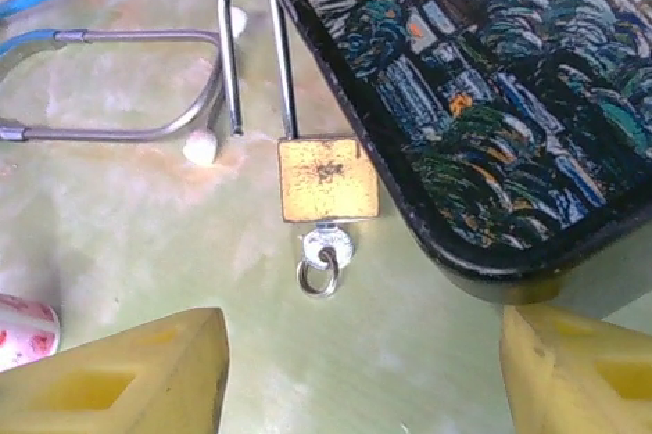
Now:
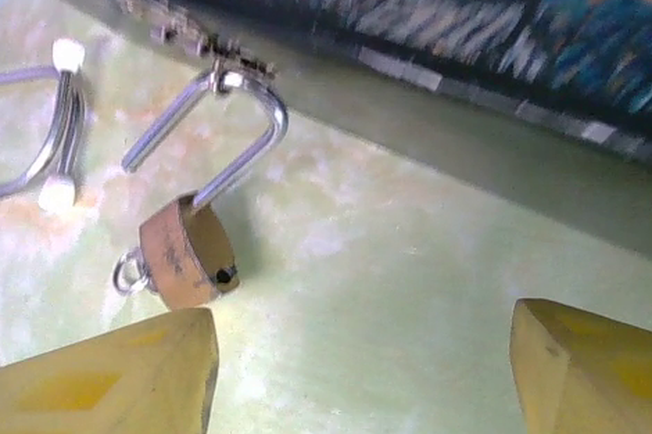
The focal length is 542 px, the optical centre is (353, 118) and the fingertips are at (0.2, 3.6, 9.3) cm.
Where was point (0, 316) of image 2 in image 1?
[122, 253]
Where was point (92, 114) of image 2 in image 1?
[241, 81]
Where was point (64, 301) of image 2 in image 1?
[192, 248]
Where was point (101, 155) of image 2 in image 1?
[247, 120]
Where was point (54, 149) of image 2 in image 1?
[202, 108]
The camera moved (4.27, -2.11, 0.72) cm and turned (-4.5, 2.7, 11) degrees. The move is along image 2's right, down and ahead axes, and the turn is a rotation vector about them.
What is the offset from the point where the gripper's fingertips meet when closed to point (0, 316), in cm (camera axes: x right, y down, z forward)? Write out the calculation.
Match in image 1: (122, 253)
Lens distortion: small
With the camera's turn undone = (122, 253) rotated by (4.5, -2.7, -11) degrees = (122, 255)
Disparity in x = 122 - 0 = 122 px
Pixels from centre = 122 - 353 = -231 px
Depth = (focal length * move right - pixels from centre * move ahead) / disparity = (542 * 4.27 - (-231) * 0.72) / 122 = (2314.34 - (-166.32)) / 122 = 2480.66 / 122 = 20.3 cm
Right of the camera ~ -13.4 cm
Down from the camera ~ 7.5 cm
From the fingertips = (right, down, depth) - fingertips = (-13.4, 7.5, 20.3) - (0.2, 3.6, 9.3) = (-13.6, 3.9, 11.0) cm
Between the fingers? no
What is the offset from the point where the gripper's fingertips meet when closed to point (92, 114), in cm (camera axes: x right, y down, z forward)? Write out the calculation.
Match in image 1: (241, 81)
Lens distortion: small
With the camera's turn undone = (241, 81) rotated by (4.5, -2.7, -11) degrees = (204, 63)
Disparity in x = 204 - 92 = 112 px
Pixels from centre = 204 - 353 = -149 px
Depth = (focal length * move right - pixels from centre * move ahead) / disparity = (542 * 4.27 - (-149) * 0.72) / 112 = (2314.34 - (-107.28)) / 112 = 2421.62 / 112 = 21.6 cm
Right of the camera = (x - centre x) * depth / focal length = (92 - 353) * 21.6 / 542 = -10.4 cm
Down from the camera = (y - centre y) * depth / focal length = (114 - 118) * 21.6 / 542 = -0.2 cm
From the fingertips = (right, down, depth) - fingertips = (-10.4, -0.2, 21.6) - (0.2, 3.6, 9.3) = (-10.6, -3.8, 12.3) cm
Between the fingers? no
